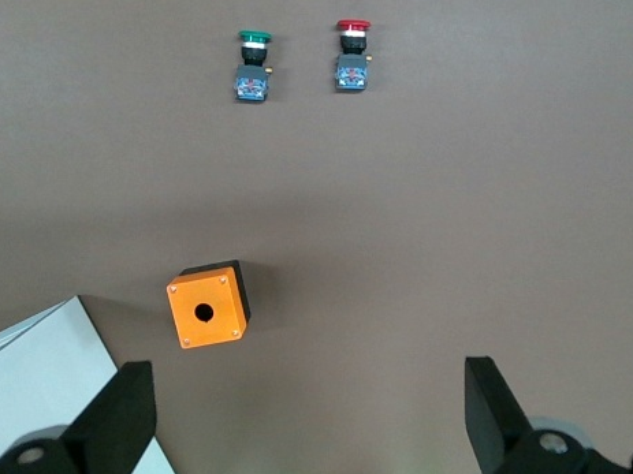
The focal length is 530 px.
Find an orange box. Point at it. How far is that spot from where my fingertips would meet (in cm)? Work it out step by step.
Where the fingertips would meet: pixel (310, 368), depth ≈ 16.4 cm
Orange box: pixel (207, 295), depth ≈ 60.4 cm
Ahead = object depth − fingertip depth = 60.4 − 16.4 = 44.0 cm
Right of the fingertips ≈ -14.7 cm
Down from the fingertips ≈ 7.8 cm
Straight-line distance = √(ahead² + right² + down²) = √(44.0² + (-14.7)² + 7.8²) = 47.0 cm
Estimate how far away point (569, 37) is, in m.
0.617
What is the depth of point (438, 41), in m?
0.620
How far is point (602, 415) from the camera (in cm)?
68.3
